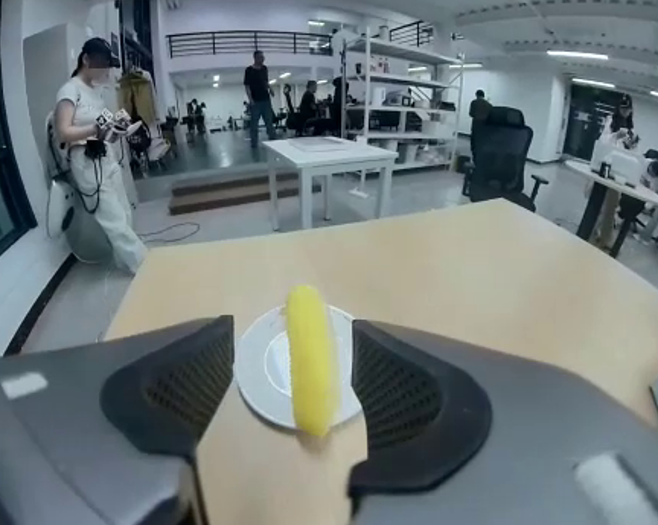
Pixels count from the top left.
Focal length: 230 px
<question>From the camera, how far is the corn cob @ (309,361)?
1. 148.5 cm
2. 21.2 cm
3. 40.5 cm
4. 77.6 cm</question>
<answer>2. 21.2 cm</answer>
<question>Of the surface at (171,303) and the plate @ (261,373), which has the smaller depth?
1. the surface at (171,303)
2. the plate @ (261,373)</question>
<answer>2. the plate @ (261,373)</answer>
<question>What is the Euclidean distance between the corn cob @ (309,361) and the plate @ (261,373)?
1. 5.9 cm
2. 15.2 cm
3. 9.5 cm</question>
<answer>1. 5.9 cm</answer>
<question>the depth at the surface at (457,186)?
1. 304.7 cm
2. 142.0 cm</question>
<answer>1. 304.7 cm</answer>
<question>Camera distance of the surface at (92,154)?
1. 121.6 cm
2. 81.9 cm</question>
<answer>2. 81.9 cm</answer>
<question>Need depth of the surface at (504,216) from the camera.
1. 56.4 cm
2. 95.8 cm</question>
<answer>1. 56.4 cm</answer>
